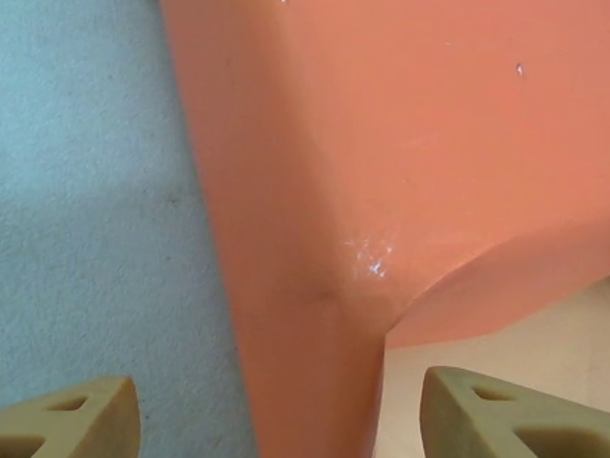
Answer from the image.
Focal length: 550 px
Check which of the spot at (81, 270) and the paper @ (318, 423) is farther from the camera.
The spot at (81, 270).
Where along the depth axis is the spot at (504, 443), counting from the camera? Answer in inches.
About 2.7 inches.
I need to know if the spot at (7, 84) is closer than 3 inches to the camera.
No.
